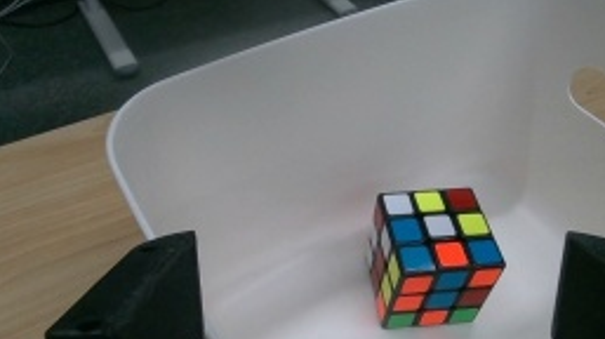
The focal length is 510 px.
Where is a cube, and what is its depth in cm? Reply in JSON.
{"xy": [436, 260], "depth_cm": 25.8}
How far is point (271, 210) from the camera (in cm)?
28.5
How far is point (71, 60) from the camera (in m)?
1.483
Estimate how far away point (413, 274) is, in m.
0.255
